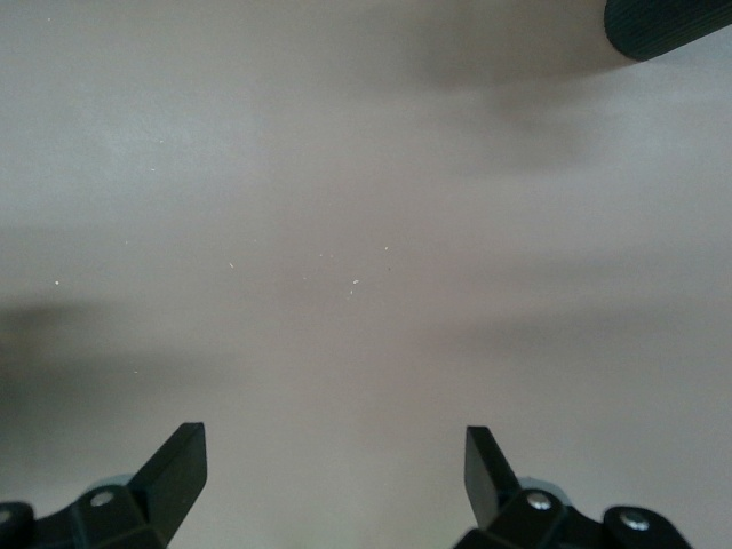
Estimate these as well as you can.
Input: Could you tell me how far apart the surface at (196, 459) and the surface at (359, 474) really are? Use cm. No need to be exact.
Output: Around 51 cm.
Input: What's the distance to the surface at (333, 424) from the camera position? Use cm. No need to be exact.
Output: Close to 59 cm.
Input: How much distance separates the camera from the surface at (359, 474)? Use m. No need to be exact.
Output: It's roughly 0.61 m from the lens.
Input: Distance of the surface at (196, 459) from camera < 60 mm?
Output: No.
